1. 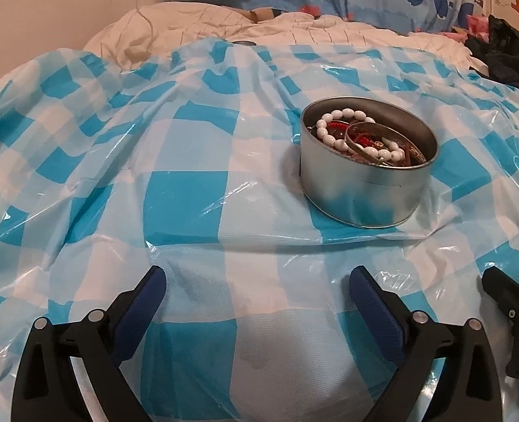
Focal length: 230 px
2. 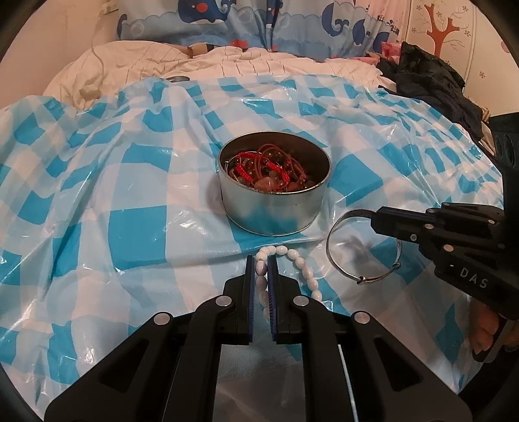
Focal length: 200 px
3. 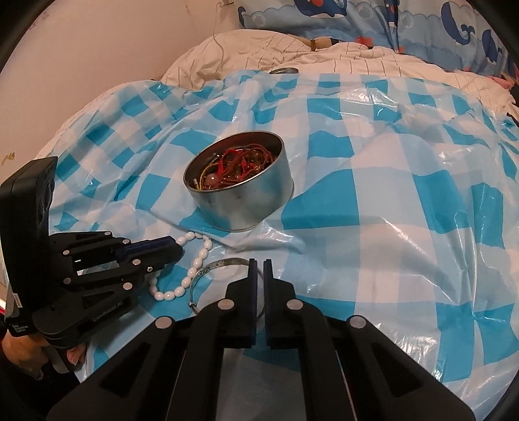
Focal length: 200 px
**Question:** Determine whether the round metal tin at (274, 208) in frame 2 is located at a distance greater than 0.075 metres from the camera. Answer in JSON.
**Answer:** {"result": true}

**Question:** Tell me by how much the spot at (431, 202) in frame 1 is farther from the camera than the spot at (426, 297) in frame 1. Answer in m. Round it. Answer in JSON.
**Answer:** {"result_m": 0.02}

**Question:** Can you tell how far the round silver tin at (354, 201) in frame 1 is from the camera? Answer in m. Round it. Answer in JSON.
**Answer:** {"result_m": 0.12}

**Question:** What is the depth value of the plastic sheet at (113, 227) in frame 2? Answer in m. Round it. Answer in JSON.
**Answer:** {"result_m": 0.14}

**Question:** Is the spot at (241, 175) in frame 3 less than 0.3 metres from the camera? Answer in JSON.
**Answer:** {"result": true}

